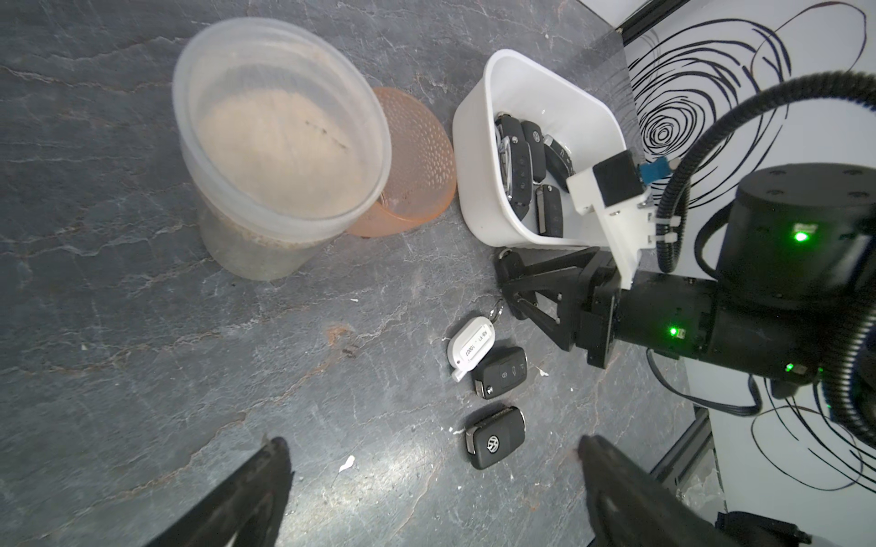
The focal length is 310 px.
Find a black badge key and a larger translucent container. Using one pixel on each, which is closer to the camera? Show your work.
Black badge key: at (494, 437), depth ≈ 26.4 cm
Larger translucent container: at (284, 131), depth ≈ 9.6 cm
Comparison: 9.6 < 26.4
Closer to the camera: larger translucent container
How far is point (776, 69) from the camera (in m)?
0.49
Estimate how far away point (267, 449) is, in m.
0.09
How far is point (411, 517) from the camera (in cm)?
23.0
